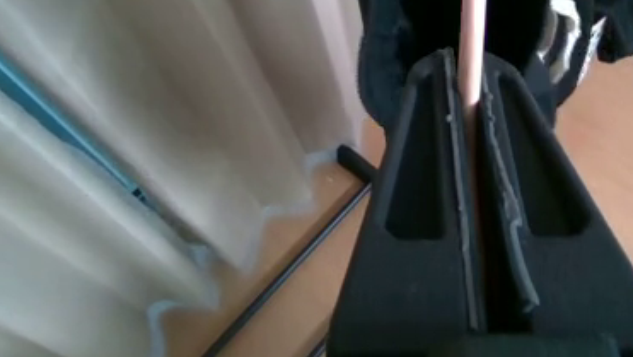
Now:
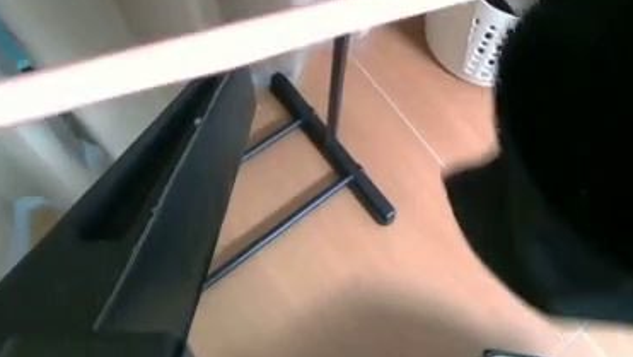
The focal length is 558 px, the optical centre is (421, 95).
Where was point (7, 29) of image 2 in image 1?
[116, 158]
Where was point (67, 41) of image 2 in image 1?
[161, 151]
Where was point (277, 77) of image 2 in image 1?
[342, 150]
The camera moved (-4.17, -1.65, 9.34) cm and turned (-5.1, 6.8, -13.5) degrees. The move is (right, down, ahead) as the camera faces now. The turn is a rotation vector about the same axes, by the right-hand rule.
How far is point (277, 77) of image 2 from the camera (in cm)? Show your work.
Match in image 1: (342, 150)
Lens distortion: small
With the camera's turn undone = (342, 150) rotated by (5.1, -6.8, 13.5) degrees = (269, 73)
Shift in x = 269 - 277 = -8 px, too small to triangulate
Depth by eye: about 125.8 cm
